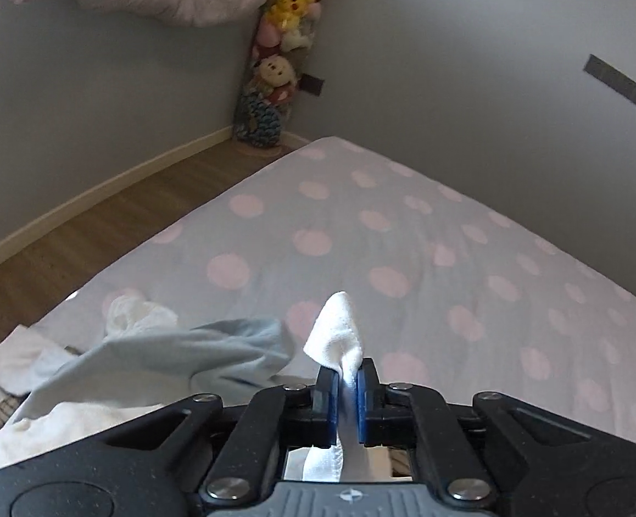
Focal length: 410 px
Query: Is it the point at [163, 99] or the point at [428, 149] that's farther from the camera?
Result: The point at [428, 149]
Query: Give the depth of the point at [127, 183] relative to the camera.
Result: Approx. 137 cm
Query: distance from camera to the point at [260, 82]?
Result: Approx. 152 cm
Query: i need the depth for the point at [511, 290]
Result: Approx. 76 cm
